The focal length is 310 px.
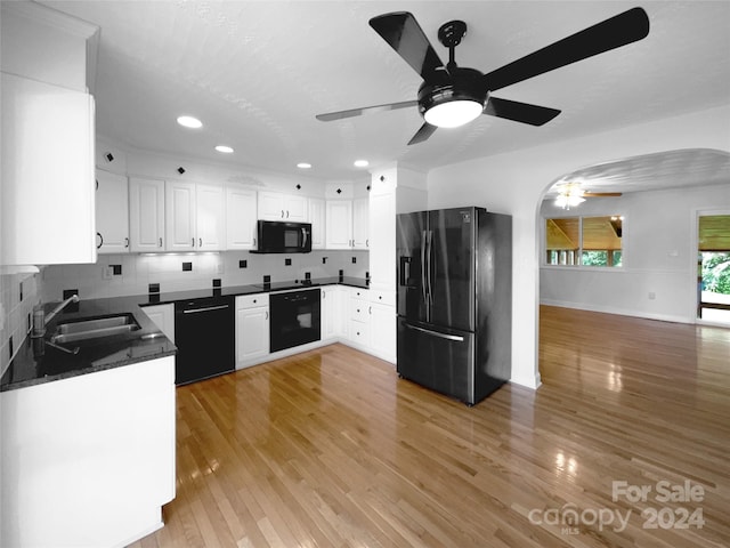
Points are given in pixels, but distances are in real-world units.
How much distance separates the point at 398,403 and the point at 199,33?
2.99 m

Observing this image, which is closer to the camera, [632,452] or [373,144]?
[632,452]

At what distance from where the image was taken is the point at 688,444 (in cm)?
230

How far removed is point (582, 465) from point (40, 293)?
445 centimetres

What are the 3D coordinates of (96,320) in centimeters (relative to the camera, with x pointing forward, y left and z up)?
(245, 213, -37)

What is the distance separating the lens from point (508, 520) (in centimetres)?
167

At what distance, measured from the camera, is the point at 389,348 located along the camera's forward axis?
3895mm

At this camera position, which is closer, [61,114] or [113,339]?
[61,114]

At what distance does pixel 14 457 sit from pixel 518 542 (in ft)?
7.49

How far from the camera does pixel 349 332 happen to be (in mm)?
4488

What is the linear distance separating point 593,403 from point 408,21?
3432mm

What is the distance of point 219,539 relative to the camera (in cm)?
155

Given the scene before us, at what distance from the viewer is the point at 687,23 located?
4.66 ft

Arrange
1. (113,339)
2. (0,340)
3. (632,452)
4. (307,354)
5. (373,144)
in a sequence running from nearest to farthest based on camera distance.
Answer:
(0,340) < (113,339) < (632,452) < (373,144) < (307,354)

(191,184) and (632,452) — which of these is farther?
(191,184)

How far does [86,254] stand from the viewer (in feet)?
4.73

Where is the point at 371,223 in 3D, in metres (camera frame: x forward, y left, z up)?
(4.01, -0.08, 0.66)

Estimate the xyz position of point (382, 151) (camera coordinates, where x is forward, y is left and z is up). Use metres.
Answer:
(3.25, -0.19, 1.29)

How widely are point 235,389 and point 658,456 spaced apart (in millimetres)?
3537

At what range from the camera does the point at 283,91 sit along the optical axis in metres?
2.03

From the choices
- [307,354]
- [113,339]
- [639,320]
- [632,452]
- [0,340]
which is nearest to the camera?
[0,340]

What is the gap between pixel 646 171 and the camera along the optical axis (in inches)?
174

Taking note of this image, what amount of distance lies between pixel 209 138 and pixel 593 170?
4.70 m
